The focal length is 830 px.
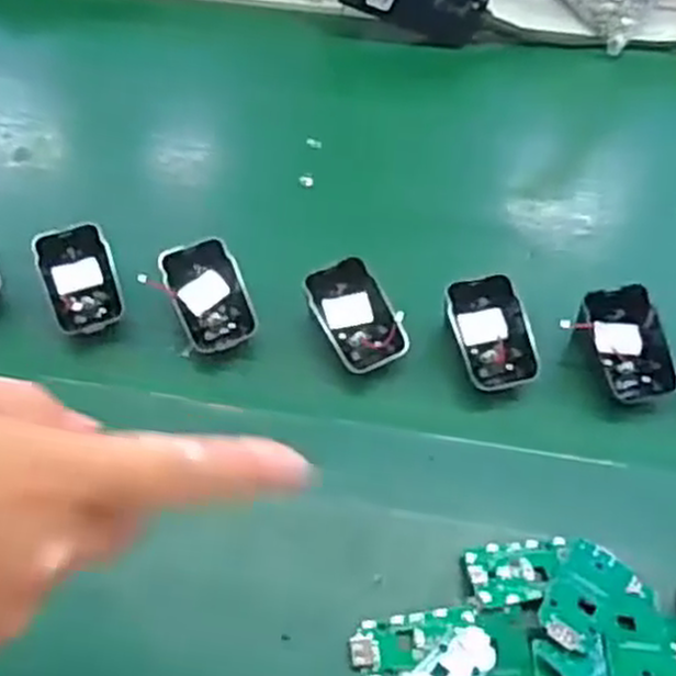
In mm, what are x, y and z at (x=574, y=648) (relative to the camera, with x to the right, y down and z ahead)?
(111, 147, 409)

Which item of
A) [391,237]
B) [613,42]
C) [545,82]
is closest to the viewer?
[613,42]

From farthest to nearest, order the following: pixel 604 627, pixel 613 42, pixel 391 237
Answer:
pixel 391 237 > pixel 613 42 > pixel 604 627

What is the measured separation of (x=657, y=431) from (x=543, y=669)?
0.169 metres

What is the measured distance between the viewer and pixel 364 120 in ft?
2.927

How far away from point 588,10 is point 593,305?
32.4 centimetres

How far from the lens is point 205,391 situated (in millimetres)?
519

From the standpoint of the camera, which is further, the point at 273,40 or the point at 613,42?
the point at 273,40

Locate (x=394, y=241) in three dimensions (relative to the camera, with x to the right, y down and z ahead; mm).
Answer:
(63, -112, 959)

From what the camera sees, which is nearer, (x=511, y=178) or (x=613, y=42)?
(x=613, y=42)

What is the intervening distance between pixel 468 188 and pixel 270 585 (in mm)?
584

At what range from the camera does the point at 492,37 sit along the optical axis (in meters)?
0.694

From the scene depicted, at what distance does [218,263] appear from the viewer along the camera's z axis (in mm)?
517

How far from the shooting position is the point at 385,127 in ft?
2.921

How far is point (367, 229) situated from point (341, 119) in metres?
0.134

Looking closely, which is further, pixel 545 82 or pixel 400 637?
pixel 545 82

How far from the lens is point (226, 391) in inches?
20.53

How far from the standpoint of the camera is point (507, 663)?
41.6cm

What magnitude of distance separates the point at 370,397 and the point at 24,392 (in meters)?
0.270

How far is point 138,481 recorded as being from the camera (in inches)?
9.84

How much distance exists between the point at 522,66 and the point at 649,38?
145 millimetres

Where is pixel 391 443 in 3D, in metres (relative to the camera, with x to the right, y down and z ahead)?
(0.029, 0.060, 0.479)

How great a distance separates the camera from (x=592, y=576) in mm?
436
